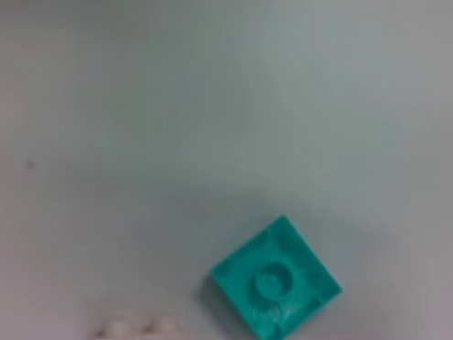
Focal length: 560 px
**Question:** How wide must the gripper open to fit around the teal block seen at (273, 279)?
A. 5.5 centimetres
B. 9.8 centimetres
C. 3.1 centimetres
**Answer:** C. 3.1 centimetres

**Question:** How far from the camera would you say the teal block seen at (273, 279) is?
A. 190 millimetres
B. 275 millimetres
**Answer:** A. 190 millimetres

